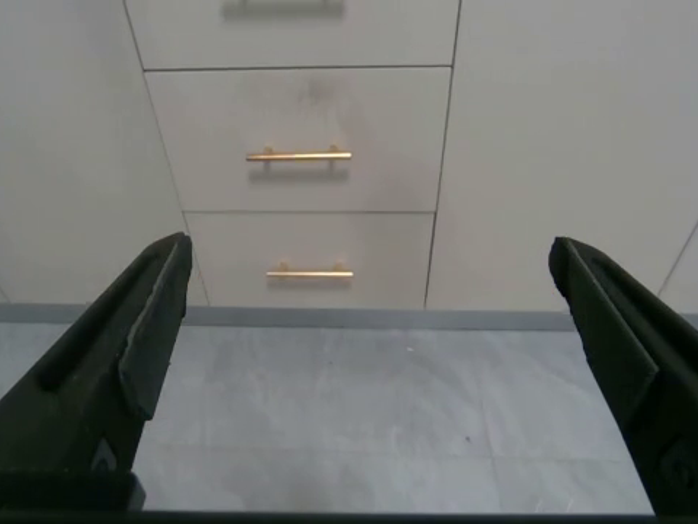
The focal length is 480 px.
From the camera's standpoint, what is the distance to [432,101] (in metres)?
0.69

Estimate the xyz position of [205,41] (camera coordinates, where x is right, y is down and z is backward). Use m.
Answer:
(-0.192, -0.294, -0.625)

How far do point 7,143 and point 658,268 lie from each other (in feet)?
3.85

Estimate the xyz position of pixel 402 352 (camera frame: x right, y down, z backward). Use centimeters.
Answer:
(10.4, 18.1, -94.8)

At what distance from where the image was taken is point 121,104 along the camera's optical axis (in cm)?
68.0

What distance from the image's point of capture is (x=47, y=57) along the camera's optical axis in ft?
2.08

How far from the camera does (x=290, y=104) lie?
690mm

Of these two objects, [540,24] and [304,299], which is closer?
[540,24]

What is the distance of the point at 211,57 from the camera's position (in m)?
0.64

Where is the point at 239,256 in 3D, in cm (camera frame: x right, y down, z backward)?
(-20.8, -0.9, -89.0)

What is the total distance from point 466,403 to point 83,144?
2.556 feet

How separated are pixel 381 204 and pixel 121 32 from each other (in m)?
0.46

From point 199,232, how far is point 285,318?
10.91 inches

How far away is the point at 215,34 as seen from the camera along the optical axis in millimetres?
621

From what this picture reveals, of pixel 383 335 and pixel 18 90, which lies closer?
pixel 18 90

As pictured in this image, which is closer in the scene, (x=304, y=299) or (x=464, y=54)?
(x=464, y=54)

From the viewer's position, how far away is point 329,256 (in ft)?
2.92

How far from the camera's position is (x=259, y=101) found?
0.69 meters

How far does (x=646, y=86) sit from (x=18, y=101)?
91.8 cm

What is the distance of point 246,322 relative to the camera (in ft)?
3.36

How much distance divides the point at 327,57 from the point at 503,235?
1.468 feet
